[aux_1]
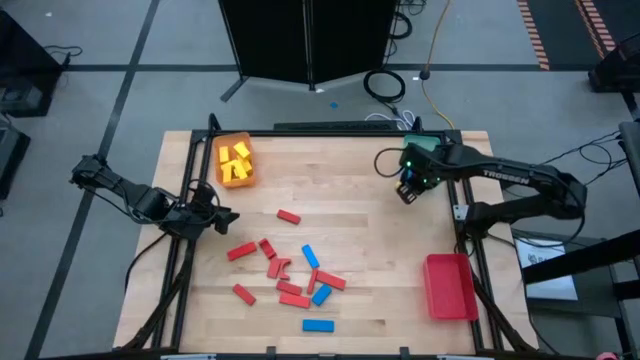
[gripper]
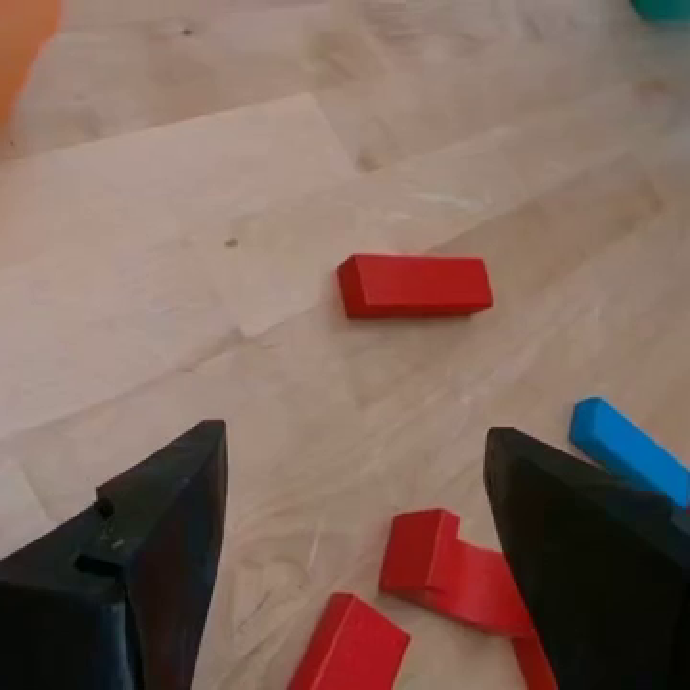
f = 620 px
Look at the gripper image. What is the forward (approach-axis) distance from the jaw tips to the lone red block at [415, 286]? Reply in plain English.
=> 172 mm forward.
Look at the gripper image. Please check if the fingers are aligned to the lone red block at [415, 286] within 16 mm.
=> no
